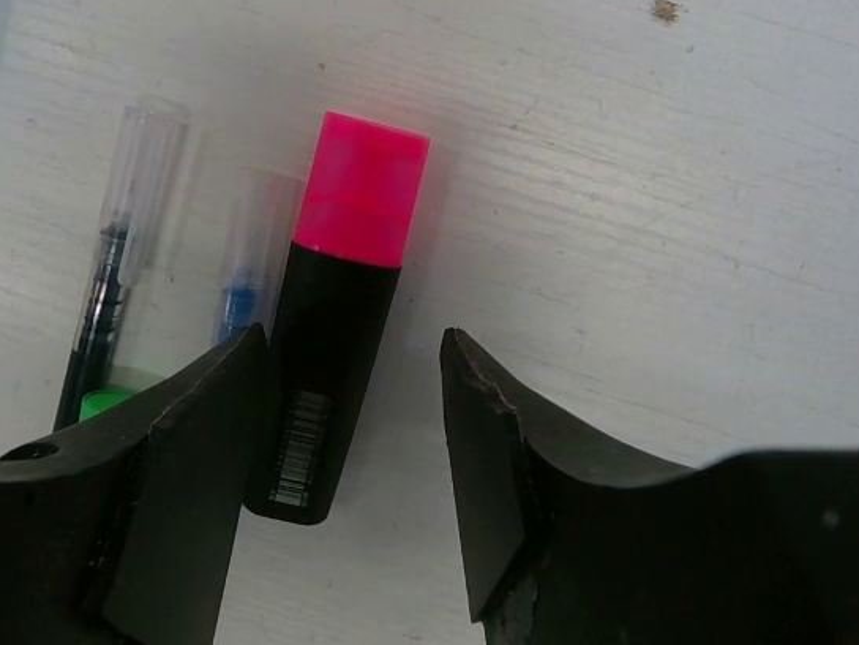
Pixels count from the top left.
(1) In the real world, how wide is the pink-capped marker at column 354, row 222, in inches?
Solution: I'd say 1.0 in.
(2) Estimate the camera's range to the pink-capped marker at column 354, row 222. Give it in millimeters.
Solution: 144 mm.
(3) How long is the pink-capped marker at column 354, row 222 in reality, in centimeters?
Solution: Roughly 10.2 cm.
